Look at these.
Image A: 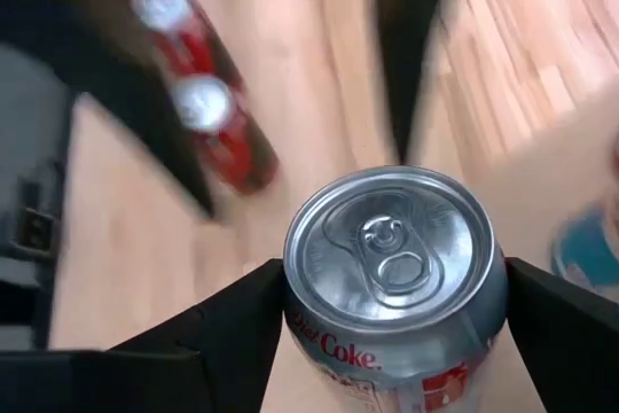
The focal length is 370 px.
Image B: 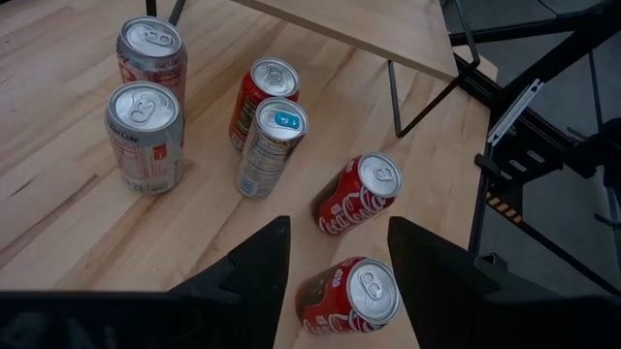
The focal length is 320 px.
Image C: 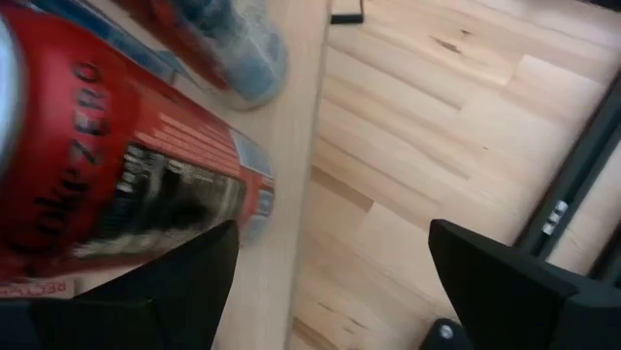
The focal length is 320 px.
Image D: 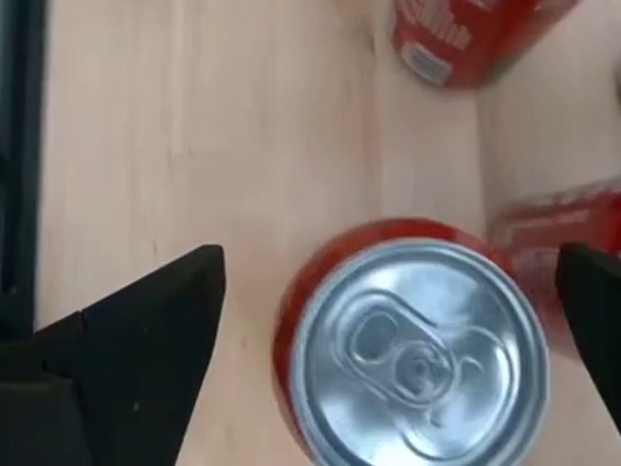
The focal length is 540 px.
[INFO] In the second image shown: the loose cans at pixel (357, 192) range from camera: 33 cm
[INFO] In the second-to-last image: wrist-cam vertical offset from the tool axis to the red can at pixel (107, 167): 3 cm up
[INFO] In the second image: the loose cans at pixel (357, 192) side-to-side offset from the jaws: 4 cm right
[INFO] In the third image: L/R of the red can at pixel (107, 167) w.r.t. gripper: left
